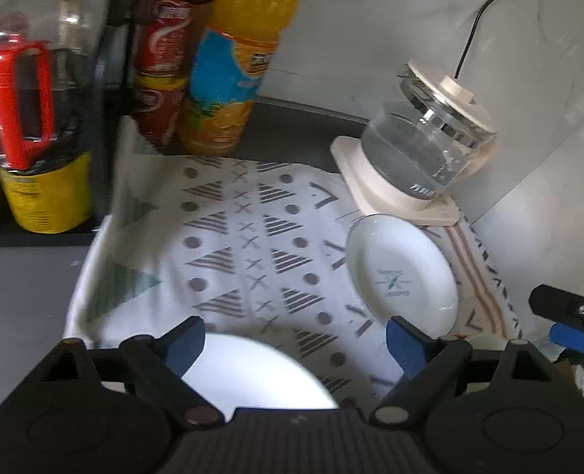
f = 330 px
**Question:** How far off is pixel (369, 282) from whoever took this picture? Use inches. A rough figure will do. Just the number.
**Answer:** 15

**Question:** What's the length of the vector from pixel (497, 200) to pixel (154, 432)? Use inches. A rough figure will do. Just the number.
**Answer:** 49

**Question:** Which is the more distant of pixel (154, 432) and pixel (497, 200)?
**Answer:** pixel (497, 200)

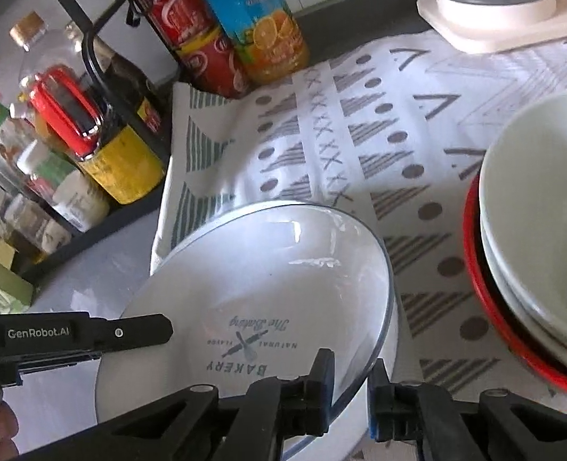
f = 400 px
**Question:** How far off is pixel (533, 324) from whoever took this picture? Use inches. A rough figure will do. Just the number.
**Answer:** 5

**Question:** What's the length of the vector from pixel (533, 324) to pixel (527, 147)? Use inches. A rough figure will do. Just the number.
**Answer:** 4

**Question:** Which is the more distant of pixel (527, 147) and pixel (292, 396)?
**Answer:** pixel (527, 147)

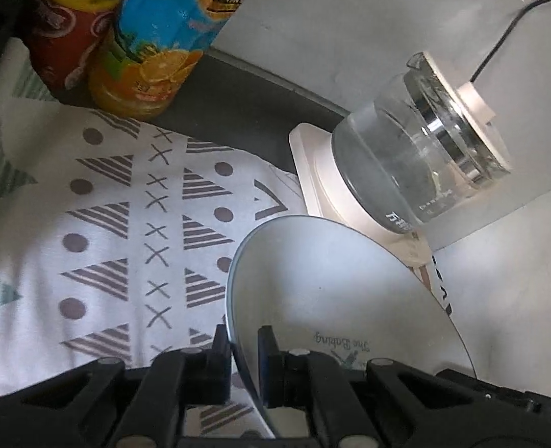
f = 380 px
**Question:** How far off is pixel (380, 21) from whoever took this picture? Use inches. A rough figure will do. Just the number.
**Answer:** 14

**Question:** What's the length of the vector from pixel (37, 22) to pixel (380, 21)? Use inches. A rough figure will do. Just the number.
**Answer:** 13

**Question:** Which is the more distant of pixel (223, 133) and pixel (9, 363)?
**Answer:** pixel (223, 133)

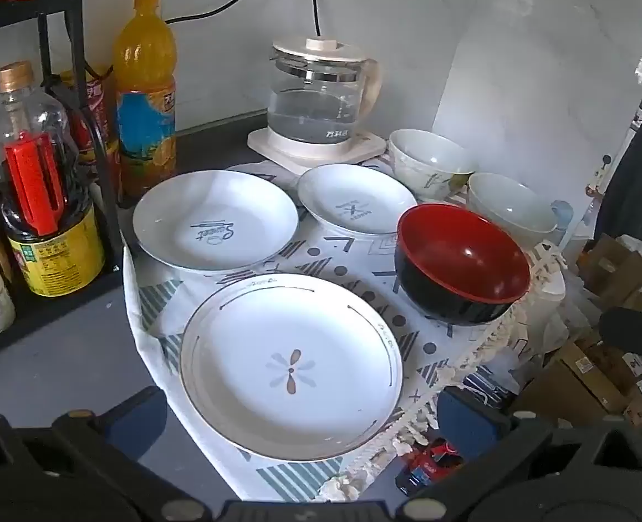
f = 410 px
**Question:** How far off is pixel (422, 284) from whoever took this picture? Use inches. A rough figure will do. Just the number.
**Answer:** 17

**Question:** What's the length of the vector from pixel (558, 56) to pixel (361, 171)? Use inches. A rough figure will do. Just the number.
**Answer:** 32

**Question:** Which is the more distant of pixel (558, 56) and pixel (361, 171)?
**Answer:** pixel (558, 56)

